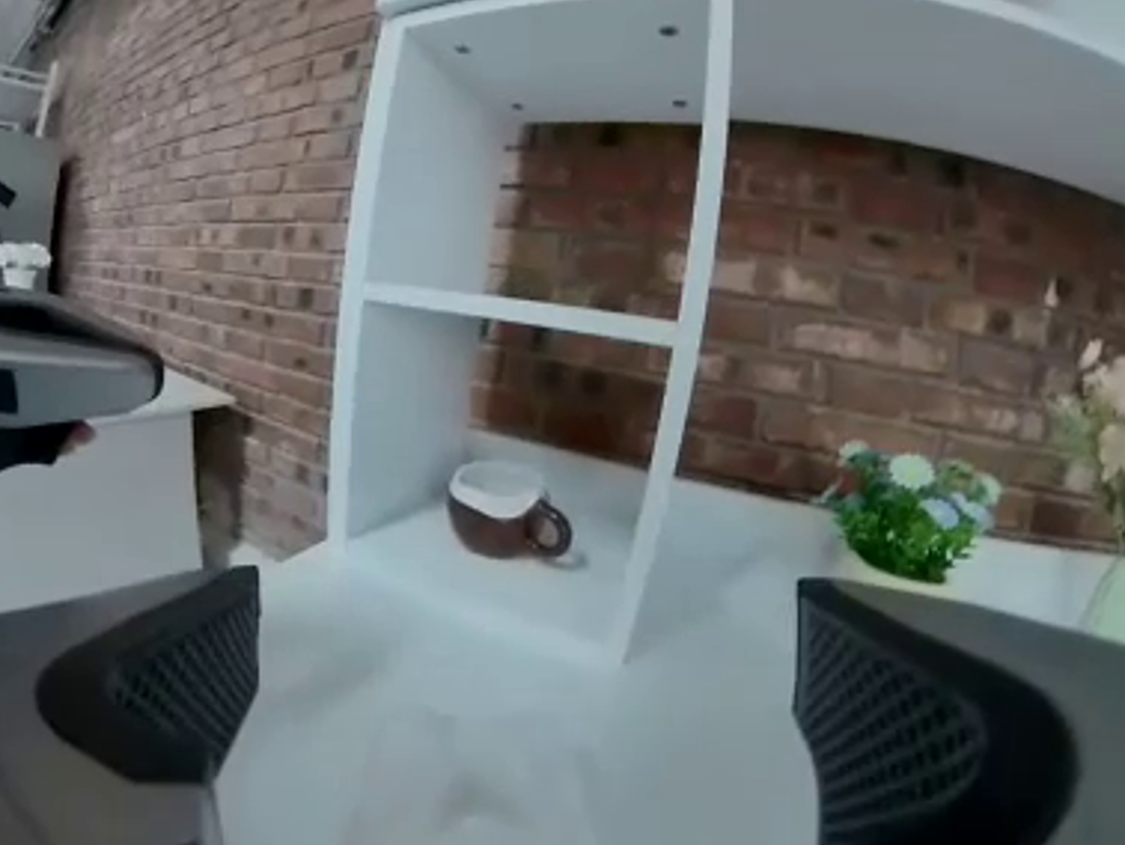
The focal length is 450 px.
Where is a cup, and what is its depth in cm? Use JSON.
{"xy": [501, 507], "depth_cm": 39.1}
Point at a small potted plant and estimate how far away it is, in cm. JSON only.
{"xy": [909, 516], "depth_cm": 30.6}
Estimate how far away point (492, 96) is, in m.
0.460
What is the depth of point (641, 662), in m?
0.302
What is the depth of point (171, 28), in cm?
100.6
